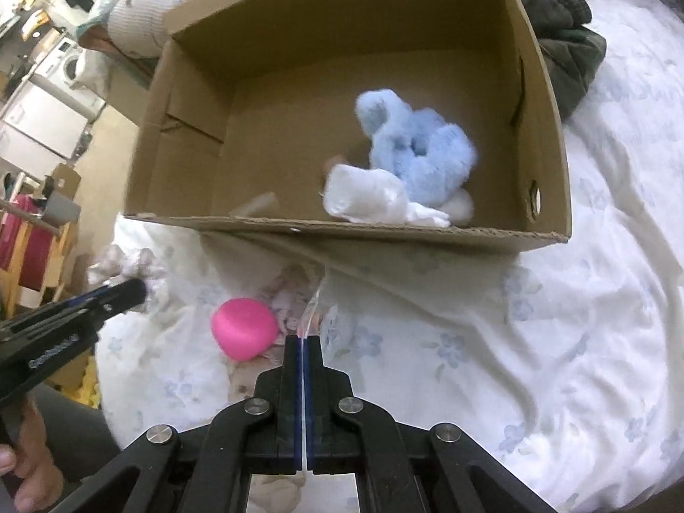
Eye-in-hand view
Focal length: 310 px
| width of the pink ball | 42 mm |
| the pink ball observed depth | 191 mm |
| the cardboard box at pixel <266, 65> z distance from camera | 264 mm |
